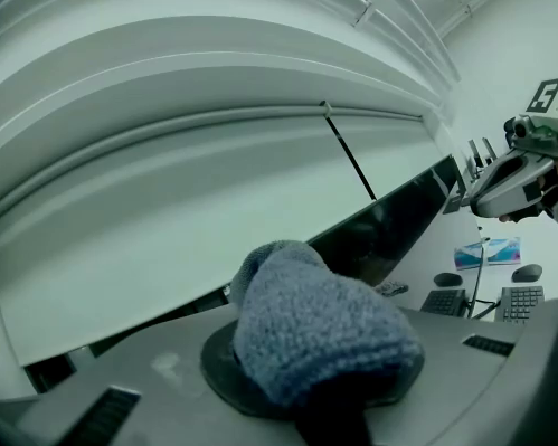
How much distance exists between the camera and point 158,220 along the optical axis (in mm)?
452

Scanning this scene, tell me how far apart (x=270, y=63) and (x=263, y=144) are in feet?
1.03

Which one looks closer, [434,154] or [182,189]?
[182,189]

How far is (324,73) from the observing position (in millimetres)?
567

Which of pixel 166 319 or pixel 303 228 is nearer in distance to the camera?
pixel 166 319

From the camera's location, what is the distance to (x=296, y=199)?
24.16 inches

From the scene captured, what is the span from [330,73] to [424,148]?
1.35 m

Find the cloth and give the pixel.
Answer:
[318,332]

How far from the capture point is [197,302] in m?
0.45

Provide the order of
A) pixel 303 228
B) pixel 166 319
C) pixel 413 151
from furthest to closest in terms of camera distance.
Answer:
pixel 413 151 > pixel 303 228 > pixel 166 319

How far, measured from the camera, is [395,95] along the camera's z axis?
0.85 m

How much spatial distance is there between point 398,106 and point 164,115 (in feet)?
5.43

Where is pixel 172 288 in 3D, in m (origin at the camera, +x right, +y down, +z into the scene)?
(-0.295, 0.183, 0.427)

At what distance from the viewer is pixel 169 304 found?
1.360 feet

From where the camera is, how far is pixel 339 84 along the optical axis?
0.65 meters

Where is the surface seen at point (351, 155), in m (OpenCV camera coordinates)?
(0.370, -0.347, 0.777)

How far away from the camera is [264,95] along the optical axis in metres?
0.59

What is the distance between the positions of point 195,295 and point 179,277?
0.07 m
